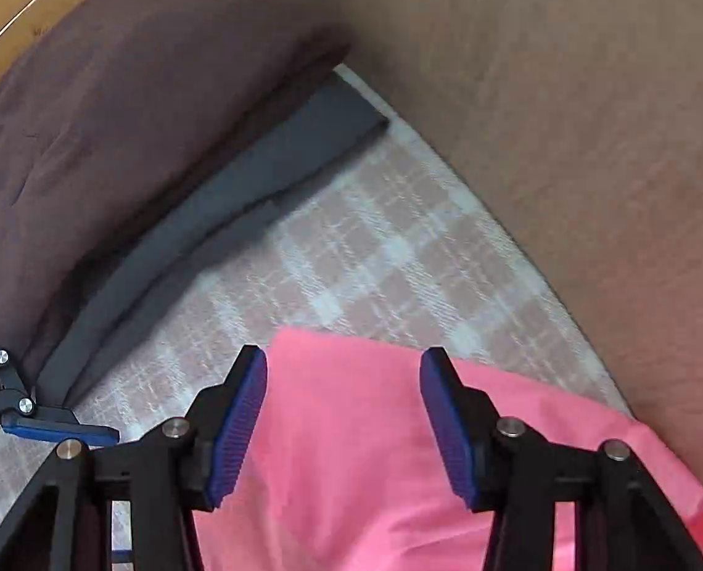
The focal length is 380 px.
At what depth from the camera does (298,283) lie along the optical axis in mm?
163

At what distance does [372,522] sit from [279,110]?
0.580 feet

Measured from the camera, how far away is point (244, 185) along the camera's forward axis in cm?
14.8

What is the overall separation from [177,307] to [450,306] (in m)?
0.124

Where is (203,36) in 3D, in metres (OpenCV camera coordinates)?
(-0.062, -0.103, 0.124)

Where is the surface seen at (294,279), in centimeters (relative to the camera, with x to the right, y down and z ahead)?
(-2.5, -0.2, 16.3)

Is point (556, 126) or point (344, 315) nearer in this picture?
point (556, 126)

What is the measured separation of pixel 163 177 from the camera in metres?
0.124

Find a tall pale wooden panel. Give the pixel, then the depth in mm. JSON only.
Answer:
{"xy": [588, 92], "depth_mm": 82}

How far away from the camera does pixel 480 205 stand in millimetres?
161

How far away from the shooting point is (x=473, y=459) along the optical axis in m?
0.076

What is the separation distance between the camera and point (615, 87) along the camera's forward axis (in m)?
0.073

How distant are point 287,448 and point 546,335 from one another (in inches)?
4.64

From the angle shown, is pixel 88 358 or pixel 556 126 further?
pixel 88 358

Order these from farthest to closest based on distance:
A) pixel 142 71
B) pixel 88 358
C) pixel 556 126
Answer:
pixel 88 358
pixel 142 71
pixel 556 126

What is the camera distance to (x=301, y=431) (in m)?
0.148

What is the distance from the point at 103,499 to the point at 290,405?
0.090 m

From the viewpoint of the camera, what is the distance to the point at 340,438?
0.477ft
